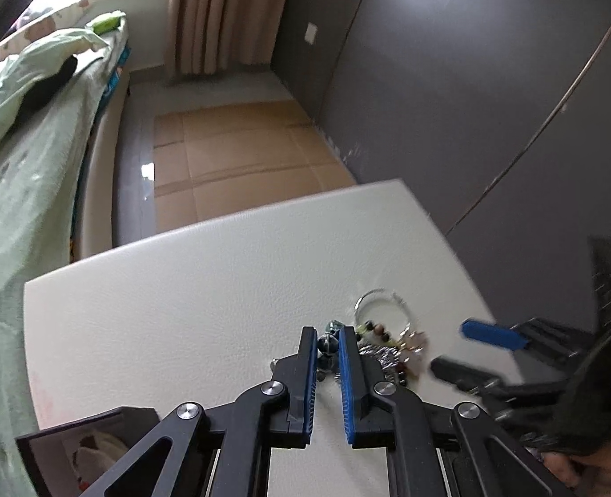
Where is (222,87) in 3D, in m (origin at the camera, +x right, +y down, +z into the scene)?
(-0.429, -0.808, 1.168)

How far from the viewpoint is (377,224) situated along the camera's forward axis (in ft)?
0.873

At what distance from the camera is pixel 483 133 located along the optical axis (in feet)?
1.553

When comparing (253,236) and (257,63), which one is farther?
(257,63)

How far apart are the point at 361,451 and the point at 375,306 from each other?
11.8 cm

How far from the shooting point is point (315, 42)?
3.013 ft

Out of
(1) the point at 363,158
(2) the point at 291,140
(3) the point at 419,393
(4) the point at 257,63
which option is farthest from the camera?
(4) the point at 257,63

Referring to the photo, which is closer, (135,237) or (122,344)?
(122,344)

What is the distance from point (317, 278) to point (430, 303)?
10.8cm

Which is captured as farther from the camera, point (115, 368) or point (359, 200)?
point (359, 200)

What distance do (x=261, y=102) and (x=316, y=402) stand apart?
127.0 centimetres

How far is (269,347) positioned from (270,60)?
1.601 meters

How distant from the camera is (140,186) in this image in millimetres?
765

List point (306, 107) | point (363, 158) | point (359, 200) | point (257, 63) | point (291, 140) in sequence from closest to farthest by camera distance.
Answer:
point (359, 200) → point (363, 158) → point (291, 140) → point (306, 107) → point (257, 63)

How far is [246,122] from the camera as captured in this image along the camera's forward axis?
1033mm

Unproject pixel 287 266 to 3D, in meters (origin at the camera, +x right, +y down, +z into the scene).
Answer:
(-0.015, 0.015, 0.223)

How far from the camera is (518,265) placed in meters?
0.467

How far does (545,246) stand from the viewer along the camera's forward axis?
398 mm

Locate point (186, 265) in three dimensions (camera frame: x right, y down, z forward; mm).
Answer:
(-95, 12, 205)

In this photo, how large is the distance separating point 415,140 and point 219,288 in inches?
26.33

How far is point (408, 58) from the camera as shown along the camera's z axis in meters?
0.578

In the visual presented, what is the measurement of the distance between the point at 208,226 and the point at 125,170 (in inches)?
32.55

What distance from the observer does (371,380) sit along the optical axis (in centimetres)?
8.2
